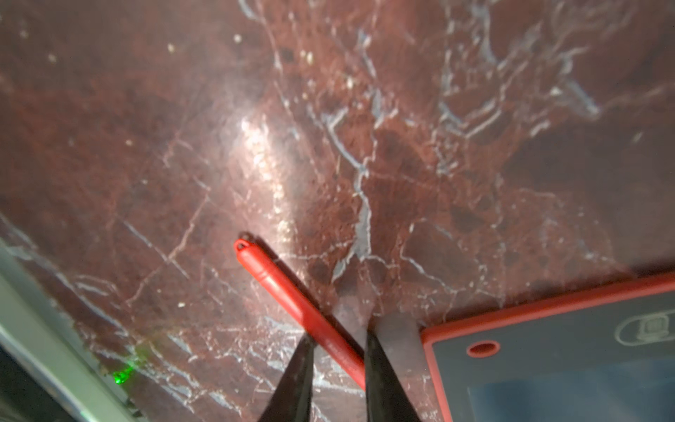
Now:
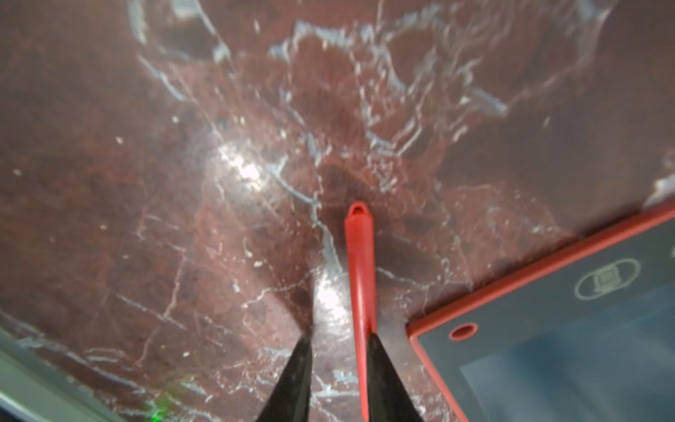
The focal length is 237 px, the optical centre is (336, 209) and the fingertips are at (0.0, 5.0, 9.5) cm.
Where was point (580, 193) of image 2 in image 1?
[650, 227]
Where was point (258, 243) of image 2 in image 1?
[290, 200]
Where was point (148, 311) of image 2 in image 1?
[153, 248]
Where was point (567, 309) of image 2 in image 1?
[600, 350]
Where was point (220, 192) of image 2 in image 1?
[264, 133]
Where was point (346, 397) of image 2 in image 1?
[337, 391]
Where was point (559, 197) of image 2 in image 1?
[625, 226]
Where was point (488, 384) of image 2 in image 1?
[491, 412]
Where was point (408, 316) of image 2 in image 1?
[427, 319]
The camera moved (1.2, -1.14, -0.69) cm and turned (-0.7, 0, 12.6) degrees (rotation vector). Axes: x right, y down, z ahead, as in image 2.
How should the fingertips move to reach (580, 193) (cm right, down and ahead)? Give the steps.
In image 1: (650, 227)
Lens distortion: small
Without the rotation = (650, 227) rotated by (0.7, 0, -12.6) degrees = (646, 155)
Shift in x = 646 - 580 = 66 px
Pixels from centre = 646 - 336 = 310 px
Depth = (focal length * move right - pixels from centre * move ahead) / shift = (237 * 1.2 - 310 * (-0.69)) / 66 = (284.4 - (-213.9)) / 66 = 498.3 / 66 = 7.5 cm
Right of the camera = (x - centre x) * depth / focal length = (580 - 336) * 7.5 / 237 = 7.7 cm
Down from the camera = (y - centre y) * depth / focal length = (193 - 209) * 7.5 / 237 = -0.5 cm
From the fingertips = (right, down, depth) - fingertips = (7.7, -0.5, 7.5) - (0.0, 5.0, 9.5) = (7.7, -5.5, -2.0) cm
Would closing now pinch that exact spot? no
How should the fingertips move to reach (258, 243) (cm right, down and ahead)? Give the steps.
In image 1: (290, 200)
Lens distortion: small, but non-square pixels can throw off triangulation
Depth by eye ~ 8.2 cm
Right of the camera = (x - centre x) * depth / focal length = (258 - 336) * 8.2 / 237 = -2.7 cm
Down from the camera = (y - centre y) * depth / focal length = (243 - 209) * 8.2 / 237 = 1.2 cm
From the fingertips = (right, down, depth) - fingertips = (-2.7, 1.2, 8.2) - (0.0, 5.0, 9.5) = (-2.7, -3.8, -1.3) cm
Would closing now pinch that exact spot? no
